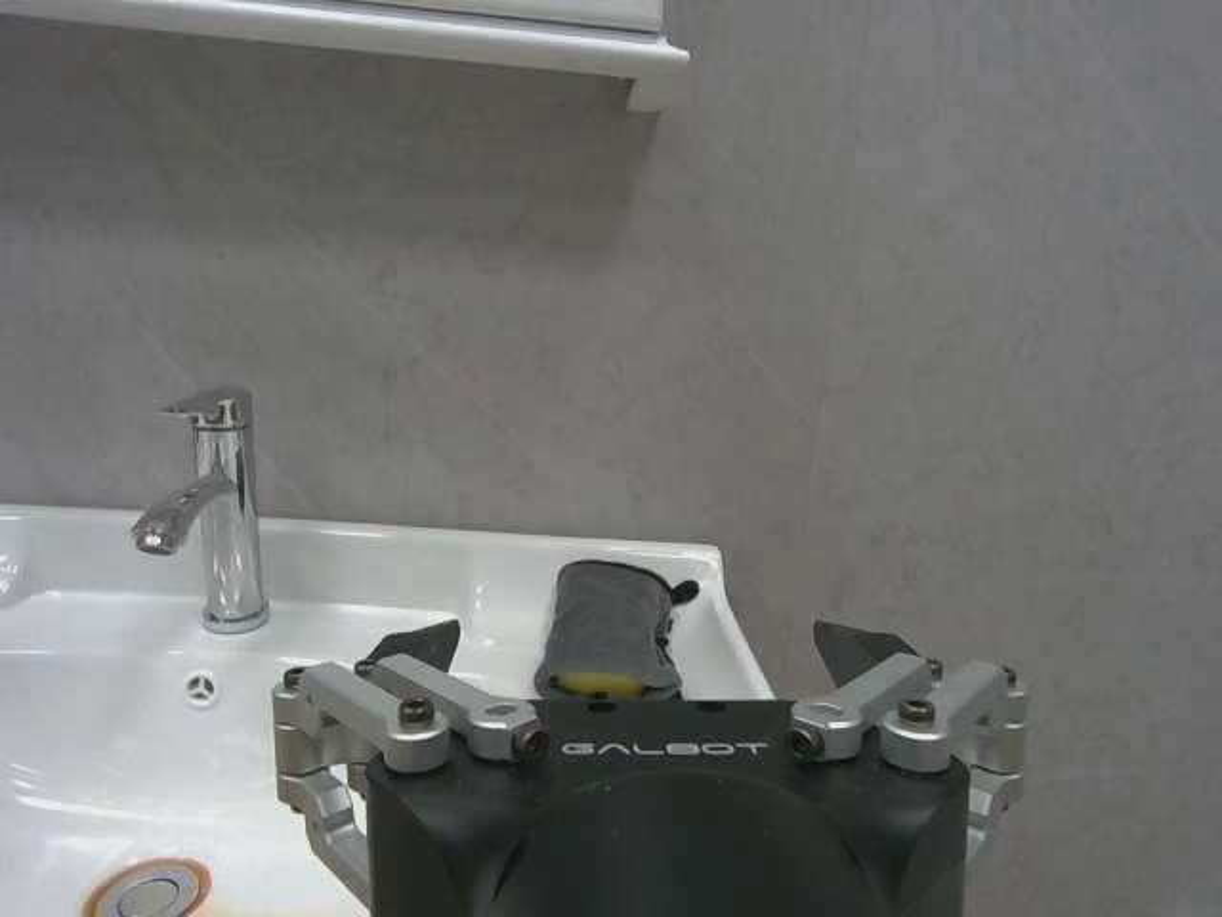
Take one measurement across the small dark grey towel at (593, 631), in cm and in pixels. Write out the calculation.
Actual size ~ 8.8 cm
Edge pixels: (552, 624), (667, 645)
Apparent size = sqrt((667 - 552)**2 + (645 - 624)**2) = 117 px
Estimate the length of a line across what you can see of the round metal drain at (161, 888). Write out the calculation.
Actual size ~ 6.9 cm
Edge pixels: (100, 888), (209, 888)
Apparent size = 209 - 100 = 109 px
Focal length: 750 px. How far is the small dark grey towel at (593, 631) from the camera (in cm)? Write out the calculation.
Depth = focal length * actual size / apparent size = 750 * 8.8 / 117 = 56.4 cm
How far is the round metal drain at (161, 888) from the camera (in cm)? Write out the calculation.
Depth = focal length * actual size / apparent size = 750 * 6.9 / 109 = 47.5 cm
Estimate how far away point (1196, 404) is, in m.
0.687
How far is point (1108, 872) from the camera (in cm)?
79.5
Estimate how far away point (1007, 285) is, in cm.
65.5
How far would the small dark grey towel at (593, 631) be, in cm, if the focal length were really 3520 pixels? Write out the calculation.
Depth = focal length * actual size / apparent size = 3520 * 8.8 / 117 = 264.8 cm
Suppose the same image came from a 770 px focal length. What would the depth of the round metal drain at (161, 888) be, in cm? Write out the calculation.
Depth = focal length * actual size / apparent size = 770 * 6.9 / 109 = 48.7 cm
